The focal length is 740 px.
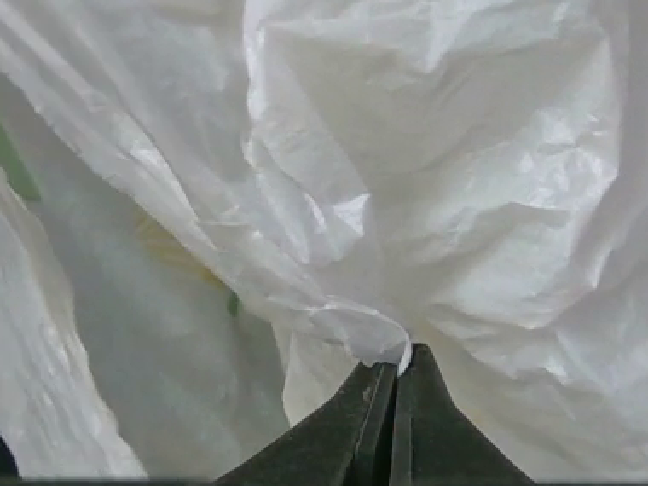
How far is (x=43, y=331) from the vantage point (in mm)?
206

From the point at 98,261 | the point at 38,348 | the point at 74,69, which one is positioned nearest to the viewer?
the point at 74,69

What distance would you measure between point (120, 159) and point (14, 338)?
73 millimetres

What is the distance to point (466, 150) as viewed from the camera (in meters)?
0.15

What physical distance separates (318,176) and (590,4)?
62 millimetres

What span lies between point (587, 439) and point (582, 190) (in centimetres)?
5.9

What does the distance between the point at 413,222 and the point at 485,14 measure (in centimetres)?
4.3

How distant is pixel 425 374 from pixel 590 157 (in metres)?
0.06

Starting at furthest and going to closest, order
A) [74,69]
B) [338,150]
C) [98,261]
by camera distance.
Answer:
[98,261], [74,69], [338,150]

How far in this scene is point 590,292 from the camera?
0.490 ft

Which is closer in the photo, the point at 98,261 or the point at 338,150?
the point at 338,150

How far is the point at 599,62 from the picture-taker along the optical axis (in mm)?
141

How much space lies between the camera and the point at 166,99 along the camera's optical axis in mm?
163

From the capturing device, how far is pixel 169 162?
6.16 inches

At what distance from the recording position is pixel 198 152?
158 millimetres

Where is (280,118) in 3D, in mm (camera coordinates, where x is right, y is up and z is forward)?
(-8, 24, 146)

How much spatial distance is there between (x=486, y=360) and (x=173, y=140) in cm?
8.1

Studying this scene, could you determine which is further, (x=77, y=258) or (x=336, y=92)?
(x=77, y=258)

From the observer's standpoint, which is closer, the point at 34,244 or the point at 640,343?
the point at 640,343

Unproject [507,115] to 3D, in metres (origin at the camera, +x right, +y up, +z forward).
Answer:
(0.037, 0.026, 0.146)

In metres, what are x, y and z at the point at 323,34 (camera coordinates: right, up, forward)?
(0.000, 0.040, 0.147)

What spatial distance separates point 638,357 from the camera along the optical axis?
0.515ft

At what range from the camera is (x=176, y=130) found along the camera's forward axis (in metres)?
0.16
